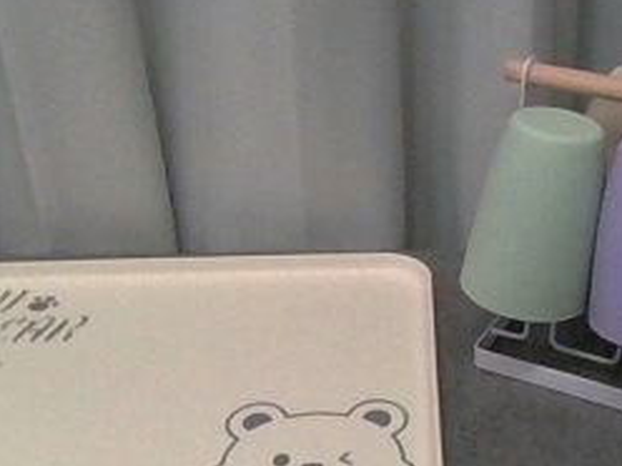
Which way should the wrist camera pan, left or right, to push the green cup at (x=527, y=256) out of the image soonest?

Left.

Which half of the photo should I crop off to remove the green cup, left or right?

Right.

